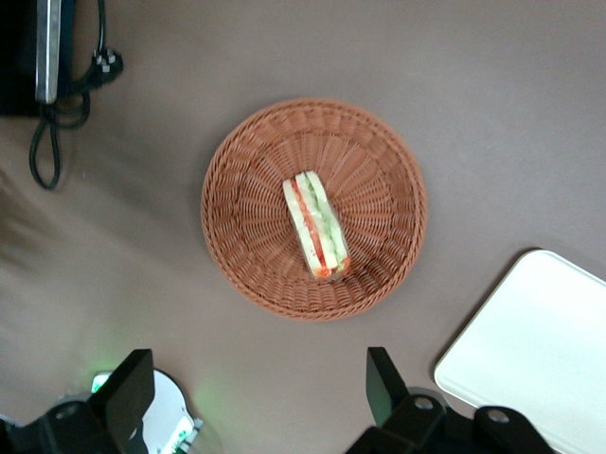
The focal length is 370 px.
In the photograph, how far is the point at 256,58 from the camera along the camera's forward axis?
0.484 metres

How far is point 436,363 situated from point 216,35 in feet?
1.894

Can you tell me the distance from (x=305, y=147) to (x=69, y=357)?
0.548 meters

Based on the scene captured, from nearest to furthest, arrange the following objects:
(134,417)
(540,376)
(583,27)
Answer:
1. (134,417)
2. (583,27)
3. (540,376)

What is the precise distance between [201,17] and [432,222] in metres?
0.417

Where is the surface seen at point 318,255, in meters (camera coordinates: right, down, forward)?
(0.015, 0.027, 0.419)

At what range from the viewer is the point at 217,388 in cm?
62.5

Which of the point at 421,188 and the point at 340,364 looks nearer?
the point at 421,188

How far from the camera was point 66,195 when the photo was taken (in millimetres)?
557

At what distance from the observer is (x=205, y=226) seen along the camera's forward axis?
491mm

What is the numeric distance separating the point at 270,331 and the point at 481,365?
0.334 metres

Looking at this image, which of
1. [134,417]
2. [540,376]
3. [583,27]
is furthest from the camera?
[540,376]

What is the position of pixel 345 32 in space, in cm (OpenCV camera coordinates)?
(5.1, -25.5, 46.7)

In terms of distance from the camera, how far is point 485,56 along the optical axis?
0.461 meters

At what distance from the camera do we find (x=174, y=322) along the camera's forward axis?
0.599 meters

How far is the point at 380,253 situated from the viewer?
0.523m

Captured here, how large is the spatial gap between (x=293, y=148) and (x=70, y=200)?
354 mm

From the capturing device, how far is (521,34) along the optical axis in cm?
45.2

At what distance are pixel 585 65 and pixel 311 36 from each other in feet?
1.130

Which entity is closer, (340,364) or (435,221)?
(435,221)

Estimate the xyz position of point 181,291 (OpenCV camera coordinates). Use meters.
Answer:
(-0.198, 0.095, 0.583)

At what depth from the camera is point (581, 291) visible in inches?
20.69

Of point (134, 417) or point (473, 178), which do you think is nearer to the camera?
point (134, 417)
